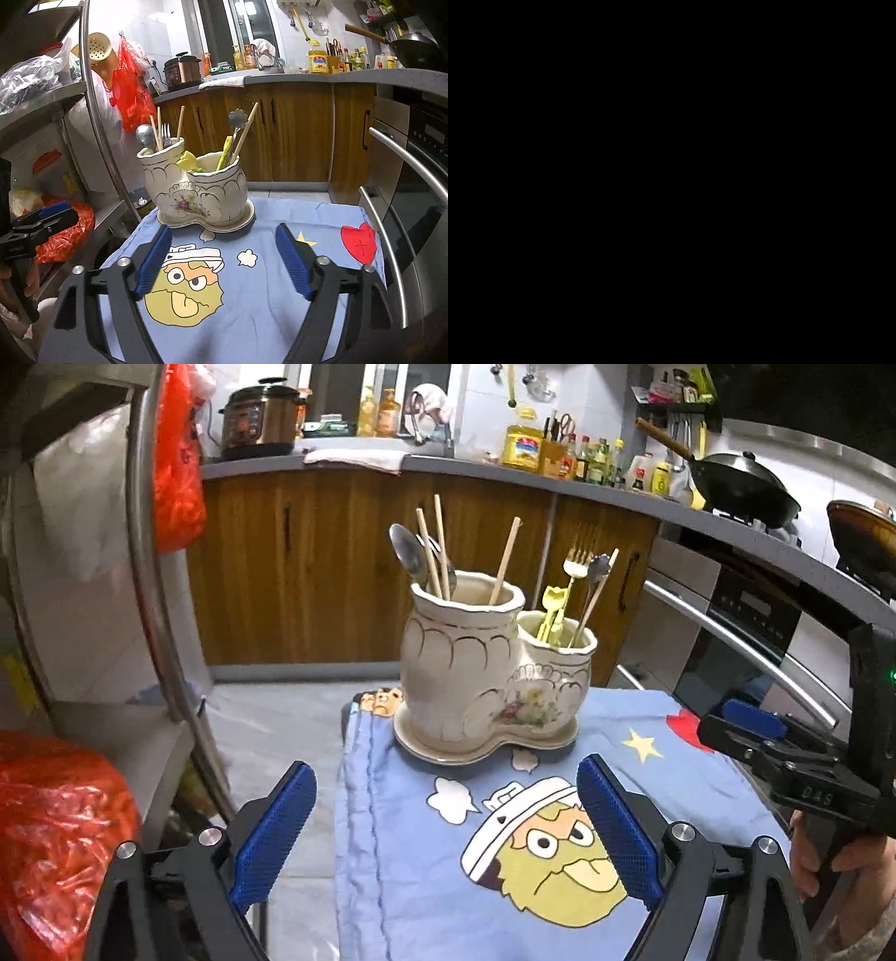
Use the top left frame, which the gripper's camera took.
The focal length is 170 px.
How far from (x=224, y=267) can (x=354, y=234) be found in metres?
0.216

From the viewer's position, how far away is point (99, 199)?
1.887ft

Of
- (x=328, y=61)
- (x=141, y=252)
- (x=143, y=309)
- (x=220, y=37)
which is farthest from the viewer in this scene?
(x=220, y=37)

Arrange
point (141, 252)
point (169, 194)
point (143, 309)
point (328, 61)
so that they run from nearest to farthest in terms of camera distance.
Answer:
1. point (141, 252)
2. point (143, 309)
3. point (169, 194)
4. point (328, 61)

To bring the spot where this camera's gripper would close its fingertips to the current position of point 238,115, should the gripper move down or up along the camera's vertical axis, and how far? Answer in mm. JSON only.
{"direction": "up", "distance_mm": 130}

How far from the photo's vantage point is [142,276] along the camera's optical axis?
0.210 ft

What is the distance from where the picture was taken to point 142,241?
0.951 ft

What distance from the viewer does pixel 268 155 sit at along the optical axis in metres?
1.065

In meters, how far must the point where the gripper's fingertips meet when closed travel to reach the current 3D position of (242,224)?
0.143

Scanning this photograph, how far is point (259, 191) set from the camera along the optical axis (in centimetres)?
123.3

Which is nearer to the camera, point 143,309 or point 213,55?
point 143,309

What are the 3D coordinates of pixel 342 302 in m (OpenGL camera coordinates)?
(0.145, -0.143, -0.130)

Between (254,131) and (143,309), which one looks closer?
(143,309)

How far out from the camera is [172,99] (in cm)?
102.6

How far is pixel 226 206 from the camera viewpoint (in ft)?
0.795

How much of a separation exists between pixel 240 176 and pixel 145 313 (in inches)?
9.57

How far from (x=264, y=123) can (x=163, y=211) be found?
0.864 metres

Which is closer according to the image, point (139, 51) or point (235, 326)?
point (235, 326)

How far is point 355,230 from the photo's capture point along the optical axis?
0.214 metres

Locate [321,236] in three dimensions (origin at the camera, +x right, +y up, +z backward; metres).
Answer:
(0.156, -0.082, -0.230)

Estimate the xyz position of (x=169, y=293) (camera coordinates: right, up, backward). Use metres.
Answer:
(-0.072, -0.152, -0.196)

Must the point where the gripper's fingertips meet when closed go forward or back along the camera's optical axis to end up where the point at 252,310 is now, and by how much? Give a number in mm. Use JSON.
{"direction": "forward", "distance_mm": 32}

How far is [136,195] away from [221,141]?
64.5 centimetres

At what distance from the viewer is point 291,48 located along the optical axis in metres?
1.006

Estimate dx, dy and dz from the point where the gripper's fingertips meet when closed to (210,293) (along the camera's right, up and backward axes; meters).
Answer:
(-0.016, -0.107, -0.062)

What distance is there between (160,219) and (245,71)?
1466 millimetres

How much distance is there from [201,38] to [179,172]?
1784mm
